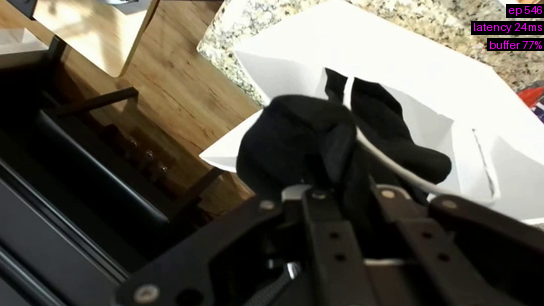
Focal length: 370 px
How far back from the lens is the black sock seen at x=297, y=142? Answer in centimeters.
14.7 centimeters.
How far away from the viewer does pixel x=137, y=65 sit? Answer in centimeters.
167.0 centimeters.
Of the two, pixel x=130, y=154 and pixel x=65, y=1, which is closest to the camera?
Pixel x=65, y=1.
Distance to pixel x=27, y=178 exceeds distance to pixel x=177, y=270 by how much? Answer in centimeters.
99.3 centimeters.
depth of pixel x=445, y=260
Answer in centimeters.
8.9 centimeters.
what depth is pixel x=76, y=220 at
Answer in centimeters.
108.9 centimeters.
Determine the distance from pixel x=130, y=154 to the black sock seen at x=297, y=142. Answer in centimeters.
177.8 centimeters.
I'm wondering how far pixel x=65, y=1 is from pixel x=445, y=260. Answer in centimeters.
86.9 centimeters.
